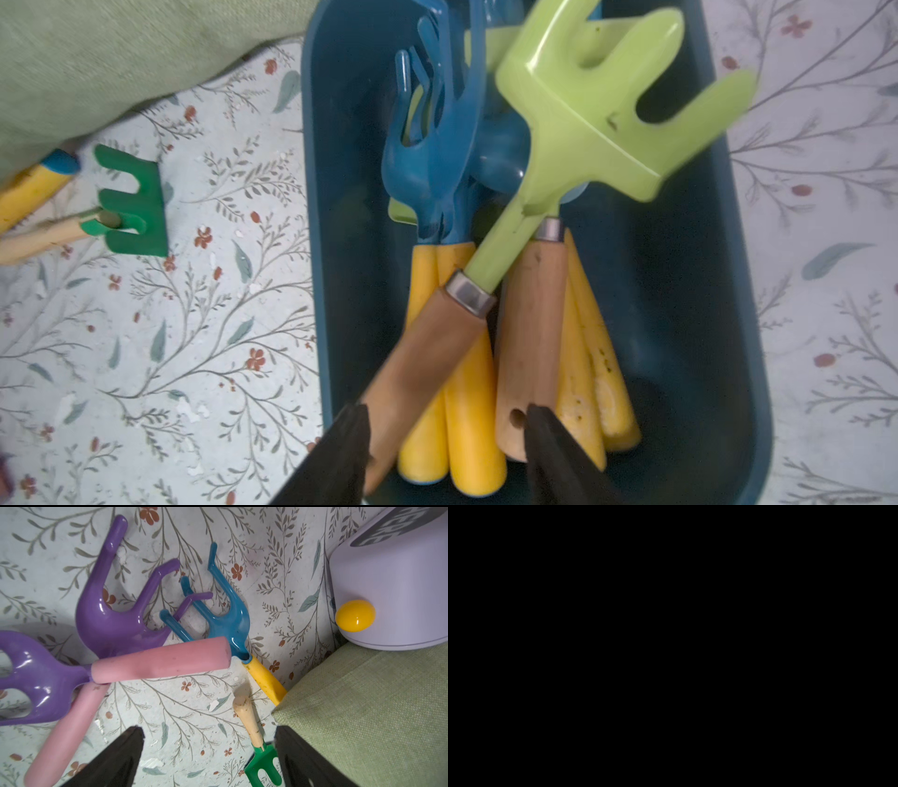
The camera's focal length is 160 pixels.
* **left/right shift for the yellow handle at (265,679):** 6.2 centimeters to the right.
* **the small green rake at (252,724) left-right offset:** 4.8 centimeters to the right.
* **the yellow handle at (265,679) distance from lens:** 18.4 centimeters.
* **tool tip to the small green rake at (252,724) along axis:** 6.7 centimeters.
